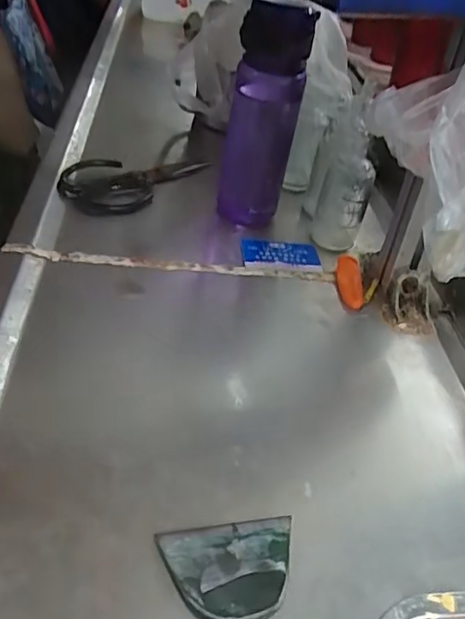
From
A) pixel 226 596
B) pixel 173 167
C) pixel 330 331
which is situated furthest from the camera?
pixel 173 167

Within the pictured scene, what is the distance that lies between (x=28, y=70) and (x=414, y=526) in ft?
4.169

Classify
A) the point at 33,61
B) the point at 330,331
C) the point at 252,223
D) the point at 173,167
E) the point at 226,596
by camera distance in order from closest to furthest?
the point at 226,596 < the point at 330,331 < the point at 252,223 < the point at 173,167 < the point at 33,61

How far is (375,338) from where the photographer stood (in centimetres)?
54.9

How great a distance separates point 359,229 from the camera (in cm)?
62.9

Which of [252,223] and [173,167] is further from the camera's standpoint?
[173,167]

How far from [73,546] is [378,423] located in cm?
37.0

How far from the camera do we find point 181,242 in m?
0.639

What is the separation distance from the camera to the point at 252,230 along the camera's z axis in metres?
0.645

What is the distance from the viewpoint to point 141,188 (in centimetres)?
67.8

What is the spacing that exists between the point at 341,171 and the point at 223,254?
159 millimetres

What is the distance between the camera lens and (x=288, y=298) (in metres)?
0.564

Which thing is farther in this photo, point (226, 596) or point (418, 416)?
point (418, 416)

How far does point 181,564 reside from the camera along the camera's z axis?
1.084ft

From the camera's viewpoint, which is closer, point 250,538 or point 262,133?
point 250,538

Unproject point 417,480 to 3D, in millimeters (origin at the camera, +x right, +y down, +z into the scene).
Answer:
(200, 185, 606)

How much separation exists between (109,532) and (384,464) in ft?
1.218

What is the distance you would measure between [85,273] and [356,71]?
76.4 cm

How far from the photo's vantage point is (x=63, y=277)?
0.560 m

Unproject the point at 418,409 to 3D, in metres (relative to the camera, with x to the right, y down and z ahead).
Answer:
(0.192, 0.103, 0.579)

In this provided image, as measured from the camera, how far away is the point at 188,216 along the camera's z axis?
64.2 cm

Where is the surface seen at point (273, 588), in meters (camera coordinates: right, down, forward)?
(0.024, 0.161, 0.325)

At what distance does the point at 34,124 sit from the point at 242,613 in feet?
4.138
